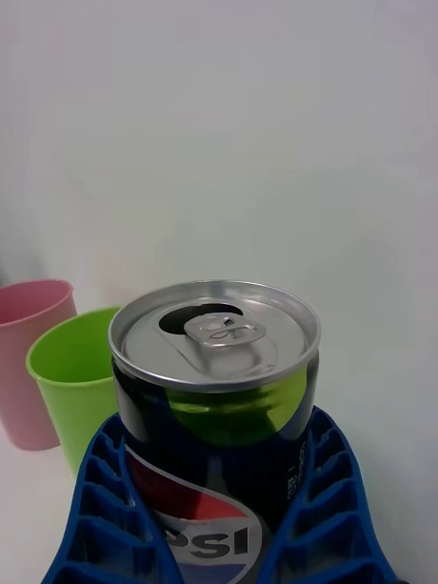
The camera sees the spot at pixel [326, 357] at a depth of 341 mm.
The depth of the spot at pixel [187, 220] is 421 mm.
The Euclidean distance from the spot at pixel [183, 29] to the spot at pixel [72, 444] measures 425 mm.
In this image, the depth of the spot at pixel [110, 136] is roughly 479 mm.
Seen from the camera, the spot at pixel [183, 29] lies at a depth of 342 mm.
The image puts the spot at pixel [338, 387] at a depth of 342 mm.
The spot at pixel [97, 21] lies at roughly 428 mm from the camera.
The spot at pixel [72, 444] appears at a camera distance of 390 mm.
